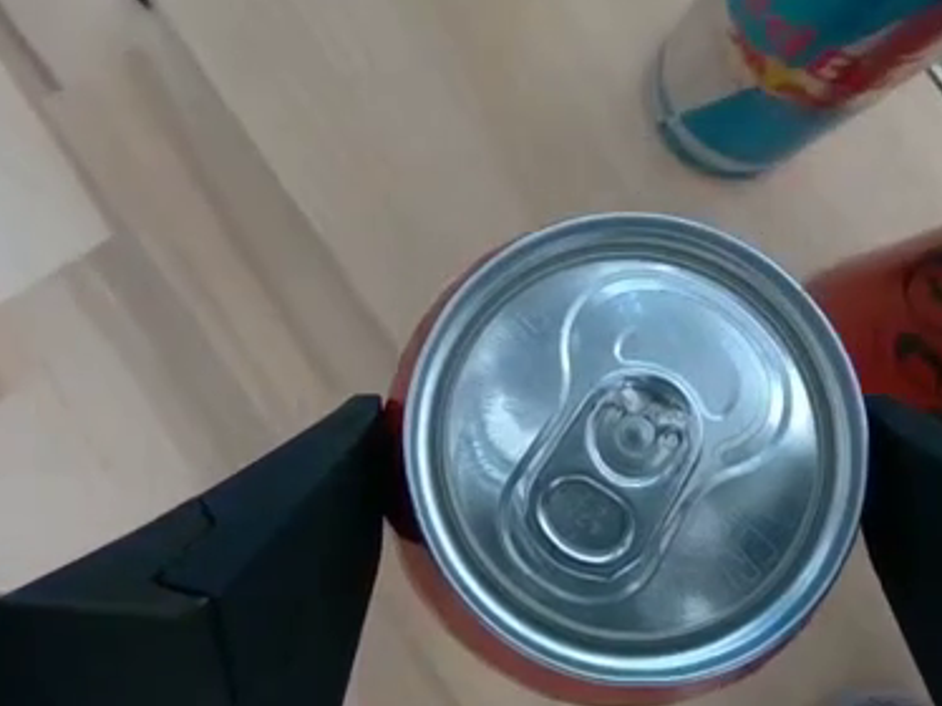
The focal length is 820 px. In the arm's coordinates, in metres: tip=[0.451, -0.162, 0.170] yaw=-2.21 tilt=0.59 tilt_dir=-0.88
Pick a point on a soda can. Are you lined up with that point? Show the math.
Soda can: at (623, 409)
Going straight down, the gripper lands at: (630, 426)
Gap right in the picture ~ -0.004 m
Gap up in the picture ~ 0.002 m
Picture right, in the arm's axes = (cos(yaw), sin(yaw)) = (cos(-2.21), sin(-2.21)) = (-0.597, -0.803)
Picture up, in the arm's axes = (-sin(yaw), cos(yaw)) = (0.803, -0.597)
Move = gap right * picture right + gap up * picture up = -0.004 * (-0.597, -0.803) + 0.002 * (0.803, -0.597) = (0.004, 0.002) m
New position = tip + move = (0.451, -0.162) + (0.004, 0.002) = (0.455, -0.160) m
Length of the move = sqrt(0.004**2 + 0.002**2) = 0.004 m
Lined up (within 0.02 m)? 0.004 < 0.02, so yes
